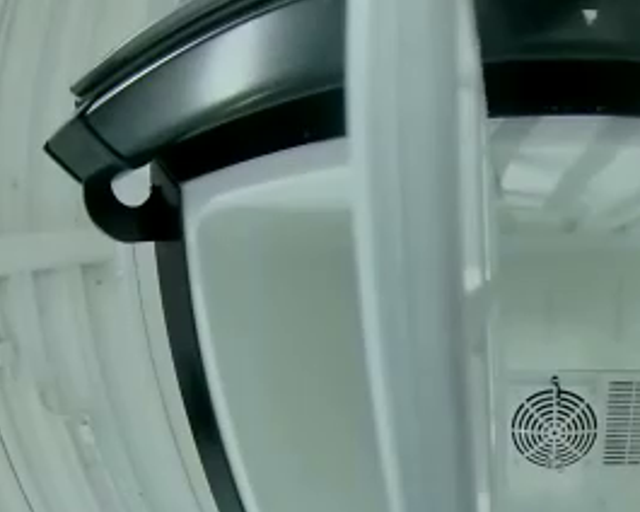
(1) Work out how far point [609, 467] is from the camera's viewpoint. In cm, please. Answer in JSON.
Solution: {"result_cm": 22.1}
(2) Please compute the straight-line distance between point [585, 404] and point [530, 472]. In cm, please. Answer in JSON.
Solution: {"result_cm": 8.9}
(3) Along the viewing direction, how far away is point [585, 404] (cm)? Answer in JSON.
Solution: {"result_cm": 24.1}
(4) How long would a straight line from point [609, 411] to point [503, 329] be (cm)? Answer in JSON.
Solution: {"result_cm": 12.8}
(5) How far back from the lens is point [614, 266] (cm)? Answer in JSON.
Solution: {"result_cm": 23.5}
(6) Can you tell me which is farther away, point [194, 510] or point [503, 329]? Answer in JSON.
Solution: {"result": "point [194, 510]"}
